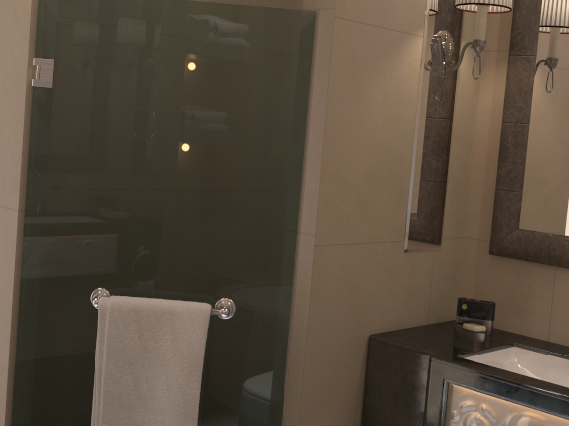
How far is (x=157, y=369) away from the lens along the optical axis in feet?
8.04

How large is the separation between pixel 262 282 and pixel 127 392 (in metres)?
3.20

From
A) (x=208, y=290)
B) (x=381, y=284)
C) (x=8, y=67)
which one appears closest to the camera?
(x=8, y=67)

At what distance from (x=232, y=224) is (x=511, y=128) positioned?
3.07 metres

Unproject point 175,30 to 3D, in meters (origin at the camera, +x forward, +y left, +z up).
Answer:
(5.87, 0.73, 1.23)

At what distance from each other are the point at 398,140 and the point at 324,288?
1.71 ft

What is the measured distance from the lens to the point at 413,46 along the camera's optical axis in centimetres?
269

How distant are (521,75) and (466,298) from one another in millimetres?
741

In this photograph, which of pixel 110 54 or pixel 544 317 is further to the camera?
pixel 110 54

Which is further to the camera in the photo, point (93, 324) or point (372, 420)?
point (93, 324)

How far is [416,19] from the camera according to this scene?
268cm

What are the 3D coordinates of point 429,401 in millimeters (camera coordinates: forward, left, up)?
(2484, -405, -528)

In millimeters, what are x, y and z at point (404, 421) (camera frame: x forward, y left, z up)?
(2603, -351, -611)

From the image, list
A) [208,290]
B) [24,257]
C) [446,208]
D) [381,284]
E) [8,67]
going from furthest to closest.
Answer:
[208,290] > [24,257] > [446,208] > [381,284] > [8,67]

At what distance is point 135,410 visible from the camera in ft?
8.11

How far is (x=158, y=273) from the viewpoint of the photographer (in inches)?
221

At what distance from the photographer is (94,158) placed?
572 cm

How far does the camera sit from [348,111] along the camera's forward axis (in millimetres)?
2506

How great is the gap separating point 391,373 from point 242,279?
3.07 meters

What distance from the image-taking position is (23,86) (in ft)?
8.11

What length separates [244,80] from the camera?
5.86m

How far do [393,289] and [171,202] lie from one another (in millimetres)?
3145
